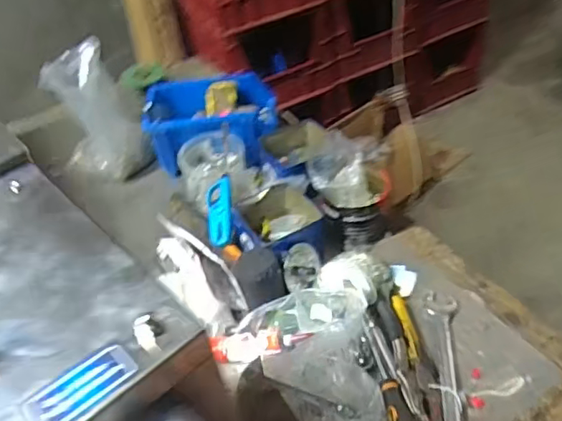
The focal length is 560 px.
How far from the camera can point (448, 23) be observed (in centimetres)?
243.9

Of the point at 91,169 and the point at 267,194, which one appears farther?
the point at 91,169

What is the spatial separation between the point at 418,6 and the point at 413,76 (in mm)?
336

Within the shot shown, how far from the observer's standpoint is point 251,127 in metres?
1.073

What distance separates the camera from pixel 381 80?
2176mm

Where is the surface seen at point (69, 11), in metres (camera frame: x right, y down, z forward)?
(-0.778, -0.737, 2.120)

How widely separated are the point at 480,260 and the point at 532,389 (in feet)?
4.815

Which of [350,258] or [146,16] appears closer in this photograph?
[350,258]

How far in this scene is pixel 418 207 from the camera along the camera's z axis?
7.451ft

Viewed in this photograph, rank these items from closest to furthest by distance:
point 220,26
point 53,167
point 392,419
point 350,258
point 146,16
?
point 392,419
point 350,258
point 53,167
point 220,26
point 146,16

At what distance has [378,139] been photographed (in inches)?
95.98

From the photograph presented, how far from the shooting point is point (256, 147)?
42.37 inches

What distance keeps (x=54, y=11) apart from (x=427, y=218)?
1.609m

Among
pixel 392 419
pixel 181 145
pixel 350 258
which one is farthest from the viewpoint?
pixel 181 145

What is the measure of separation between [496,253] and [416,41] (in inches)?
38.54

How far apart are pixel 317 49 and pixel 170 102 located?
106.4 centimetres

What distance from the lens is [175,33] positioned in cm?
212.1

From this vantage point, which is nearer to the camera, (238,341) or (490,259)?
(238,341)

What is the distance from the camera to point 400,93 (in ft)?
7.350

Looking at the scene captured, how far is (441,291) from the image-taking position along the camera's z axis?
2.830ft

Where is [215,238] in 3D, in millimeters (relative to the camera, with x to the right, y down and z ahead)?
(-106, 45, 921)

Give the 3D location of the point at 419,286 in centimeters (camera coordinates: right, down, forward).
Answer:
(21.8, 12.0, 88.0)

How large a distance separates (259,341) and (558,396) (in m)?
0.399
